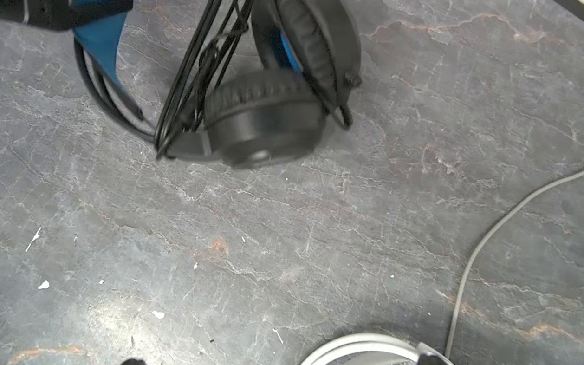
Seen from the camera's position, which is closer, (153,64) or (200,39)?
(200,39)

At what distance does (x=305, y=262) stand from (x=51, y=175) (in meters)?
0.274

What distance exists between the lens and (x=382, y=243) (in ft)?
1.020

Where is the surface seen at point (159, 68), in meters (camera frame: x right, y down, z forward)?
(-0.145, -0.115, 0.338)

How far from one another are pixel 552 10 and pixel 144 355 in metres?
0.548

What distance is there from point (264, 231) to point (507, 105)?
286 millimetres

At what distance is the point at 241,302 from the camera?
0.297 m

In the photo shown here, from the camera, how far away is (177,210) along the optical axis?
1.019 ft

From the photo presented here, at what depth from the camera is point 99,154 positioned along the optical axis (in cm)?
31.9

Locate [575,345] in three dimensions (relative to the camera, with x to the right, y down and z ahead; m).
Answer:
(0.268, 0.145, 0.299)

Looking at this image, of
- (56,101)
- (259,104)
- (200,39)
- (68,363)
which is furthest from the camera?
(56,101)

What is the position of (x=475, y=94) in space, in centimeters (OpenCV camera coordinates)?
(19.5, -8.8, 34.3)

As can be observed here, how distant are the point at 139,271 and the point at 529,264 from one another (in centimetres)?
38.4

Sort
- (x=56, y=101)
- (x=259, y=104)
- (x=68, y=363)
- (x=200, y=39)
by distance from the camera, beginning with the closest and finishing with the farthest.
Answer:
(x=259, y=104)
(x=200, y=39)
(x=68, y=363)
(x=56, y=101)

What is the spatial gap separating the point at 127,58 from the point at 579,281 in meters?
0.510

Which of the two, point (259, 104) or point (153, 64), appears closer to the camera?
point (259, 104)

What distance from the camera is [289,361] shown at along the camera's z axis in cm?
28.8

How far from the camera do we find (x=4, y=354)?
280 millimetres

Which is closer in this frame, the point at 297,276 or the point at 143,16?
the point at 297,276

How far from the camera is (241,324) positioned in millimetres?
293

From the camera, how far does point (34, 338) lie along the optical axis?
28.4cm

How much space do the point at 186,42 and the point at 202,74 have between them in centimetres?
13.6

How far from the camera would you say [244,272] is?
0.990ft
